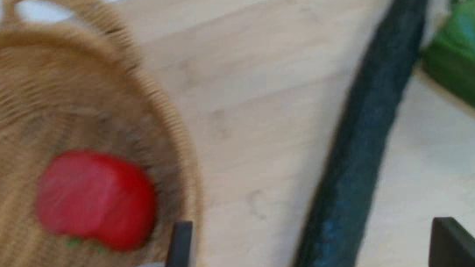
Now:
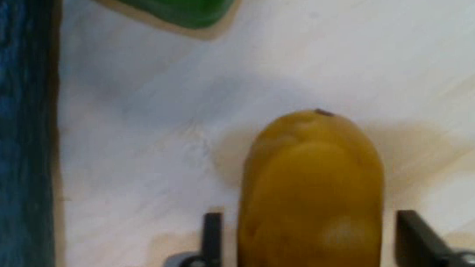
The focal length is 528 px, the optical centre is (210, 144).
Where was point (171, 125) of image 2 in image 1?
[459, 174]
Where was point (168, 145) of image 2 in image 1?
[454, 186]
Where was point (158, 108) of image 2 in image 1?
[453, 161]
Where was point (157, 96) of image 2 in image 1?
[455, 154]
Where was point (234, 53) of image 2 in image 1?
out of view
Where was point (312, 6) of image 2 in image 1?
out of view
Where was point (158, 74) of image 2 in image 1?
[459, 141]
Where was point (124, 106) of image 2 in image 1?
[430, 154]
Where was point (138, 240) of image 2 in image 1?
[414, 239]
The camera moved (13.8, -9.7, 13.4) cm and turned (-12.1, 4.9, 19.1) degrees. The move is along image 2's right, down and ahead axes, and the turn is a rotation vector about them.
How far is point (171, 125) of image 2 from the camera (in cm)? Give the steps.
Match in image 1: (459, 174)
Lens distortion: small
Without the rotation = (459, 174) rotated by (12.1, -4.9, -19.1) degrees = (390, -11)
Disparity in x = 390 - 171 = 219 px
Pixels from centre = 390 - 210 = 180 px
Depth = (focal length × move right - pixels from centre × move ahead) / disparity = (528 × 13.8 - 180 × 13.4) / 219 = (7286.4 - 2412) / 219 = 4874.4 / 219 = 22.3 cm
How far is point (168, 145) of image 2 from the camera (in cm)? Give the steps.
Match in image 1: (454, 186)
Lens distortion: small
Without the rotation = (454, 186) rotated by (12.1, -4.9, -19.1) degrees = (388, 2)
Disparity in x = 388 - 168 = 220 px
Pixels from centre = 388 - 210 = 178 px
Depth = (focal length × move right - pixels from centre × move ahead) / disparity = (528 × 13.8 - 178 × 13.4) / 220 = (7286.4 - 2385.2) / 220 = 4901.2 / 220 = 22.3 cm
